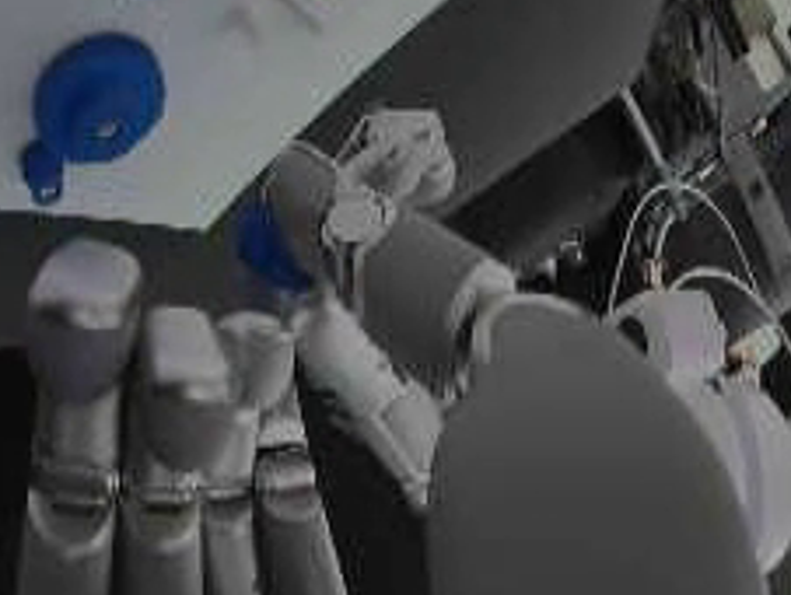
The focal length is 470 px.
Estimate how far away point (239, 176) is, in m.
0.321
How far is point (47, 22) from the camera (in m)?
0.139
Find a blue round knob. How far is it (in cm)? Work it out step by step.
Position in the image: (99, 99)
Edges: (99, 36), (99, 162)
Apparent size = 162 − 36 = 126 px
Actual size ≈ 4.7 cm
Depth = focal length × actual size / apparent size = 470 × 4.7 / 126 = 17.5 cm
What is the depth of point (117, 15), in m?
0.156
